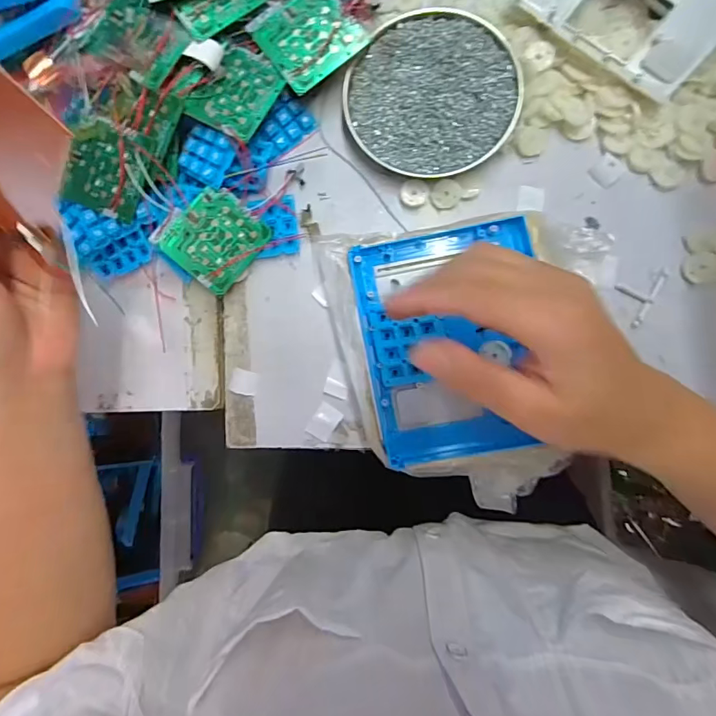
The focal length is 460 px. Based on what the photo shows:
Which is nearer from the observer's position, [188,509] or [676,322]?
[676,322]

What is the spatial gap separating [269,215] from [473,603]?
1.028ft

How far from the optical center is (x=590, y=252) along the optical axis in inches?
14.68

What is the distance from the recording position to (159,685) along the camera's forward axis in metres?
0.325

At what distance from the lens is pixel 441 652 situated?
0.299m

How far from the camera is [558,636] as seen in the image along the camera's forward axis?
30.8cm

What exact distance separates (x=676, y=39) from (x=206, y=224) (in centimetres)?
38.4

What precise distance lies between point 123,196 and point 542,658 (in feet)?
1.357

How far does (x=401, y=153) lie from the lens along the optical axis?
37.3 cm

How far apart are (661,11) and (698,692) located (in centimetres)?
43.8

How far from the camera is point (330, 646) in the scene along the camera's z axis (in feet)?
0.974

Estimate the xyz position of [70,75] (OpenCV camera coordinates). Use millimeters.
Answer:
(-229, -225, 314)

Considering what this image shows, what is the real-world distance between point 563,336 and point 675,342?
0.797ft

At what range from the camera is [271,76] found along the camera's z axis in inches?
13.24

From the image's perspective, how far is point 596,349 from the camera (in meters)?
0.208

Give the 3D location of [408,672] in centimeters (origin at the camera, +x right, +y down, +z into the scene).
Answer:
(2.3, 16.2, 28.3)

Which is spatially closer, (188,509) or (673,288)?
(673,288)

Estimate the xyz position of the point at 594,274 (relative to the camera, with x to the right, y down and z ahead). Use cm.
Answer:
(18.2, -7.1, 38.2)

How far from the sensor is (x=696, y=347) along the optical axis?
0.391 meters

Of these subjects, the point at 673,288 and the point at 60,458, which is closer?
the point at 60,458

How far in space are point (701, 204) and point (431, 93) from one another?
0.228 m

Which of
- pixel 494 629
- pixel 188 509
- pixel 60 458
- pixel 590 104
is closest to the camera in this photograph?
pixel 60 458

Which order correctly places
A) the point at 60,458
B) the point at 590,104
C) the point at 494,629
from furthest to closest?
the point at 590,104, the point at 494,629, the point at 60,458
